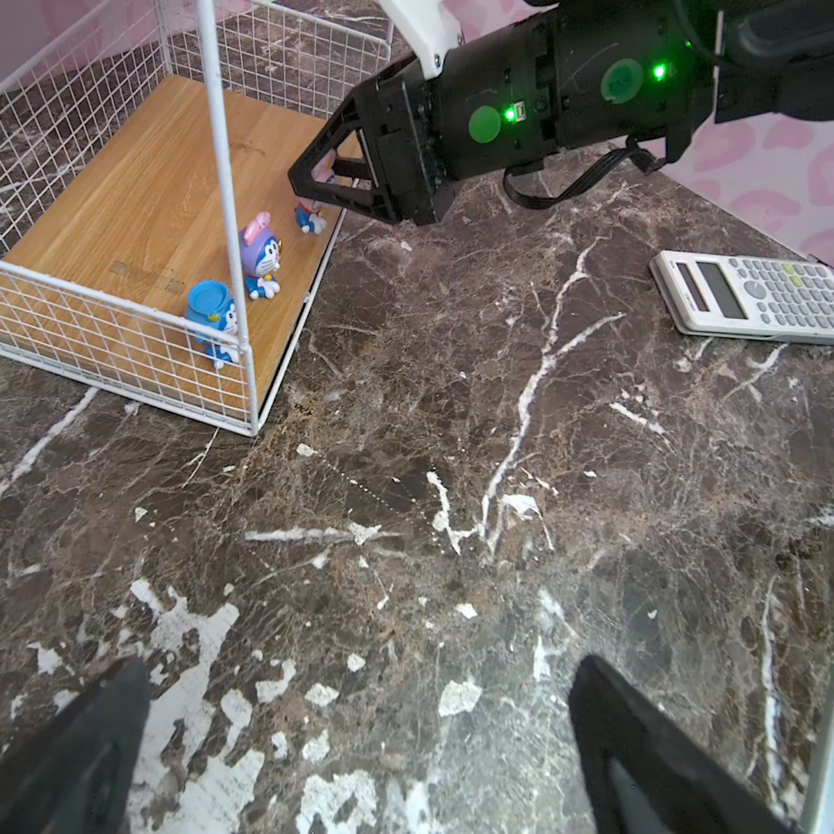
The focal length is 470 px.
Which way is the calculator @ (x=739, y=297) from the gripper, left or right? Answer: right
Along the approach direction, how far must the gripper still advance to reach the calculator @ (x=739, y=297) in meters? Answer: 0.32
